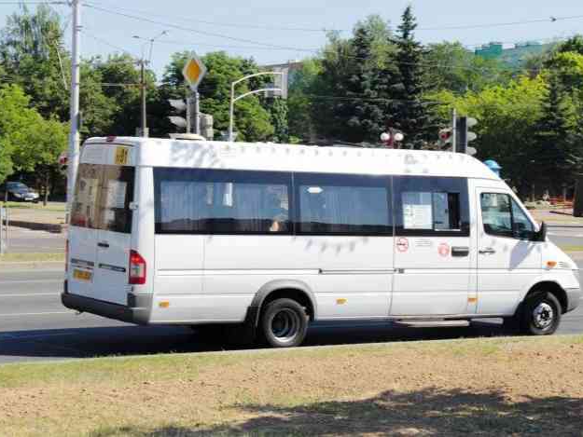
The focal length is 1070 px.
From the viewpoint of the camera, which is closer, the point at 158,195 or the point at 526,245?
the point at 158,195

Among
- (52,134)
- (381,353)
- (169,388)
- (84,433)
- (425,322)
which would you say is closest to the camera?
(84,433)

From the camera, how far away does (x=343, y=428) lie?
7622mm

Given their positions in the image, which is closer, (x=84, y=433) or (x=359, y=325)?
(x=84, y=433)

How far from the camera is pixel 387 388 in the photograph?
30.9 feet

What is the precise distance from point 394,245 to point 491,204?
1634 millimetres

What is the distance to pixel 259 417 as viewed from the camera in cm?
802

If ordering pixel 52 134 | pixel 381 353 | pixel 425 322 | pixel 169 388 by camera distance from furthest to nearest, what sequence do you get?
pixel 52 134 → pixel 425 322 → pixel 381 353 → pixel 169 388

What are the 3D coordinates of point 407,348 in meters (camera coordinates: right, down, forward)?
(1.27, 1.43, 11.77)

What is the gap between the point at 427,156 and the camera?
1394cm

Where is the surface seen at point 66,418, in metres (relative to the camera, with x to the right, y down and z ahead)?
(-1.65, 1.47, 7.89)

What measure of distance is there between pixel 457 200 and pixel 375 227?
1.26 m

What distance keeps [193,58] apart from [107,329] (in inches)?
540

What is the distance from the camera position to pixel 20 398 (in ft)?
28.4

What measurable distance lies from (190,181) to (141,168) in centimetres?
61

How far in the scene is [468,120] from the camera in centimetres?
2600

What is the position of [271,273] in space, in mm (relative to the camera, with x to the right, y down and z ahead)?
(-231, 650, 12666)

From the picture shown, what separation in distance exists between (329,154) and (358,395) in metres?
4.82

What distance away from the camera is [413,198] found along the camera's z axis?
1371 cm

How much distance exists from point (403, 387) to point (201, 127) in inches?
741

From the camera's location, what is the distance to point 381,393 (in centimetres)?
913

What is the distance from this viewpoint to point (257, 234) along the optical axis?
12668 mm

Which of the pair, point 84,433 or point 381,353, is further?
point 381,353
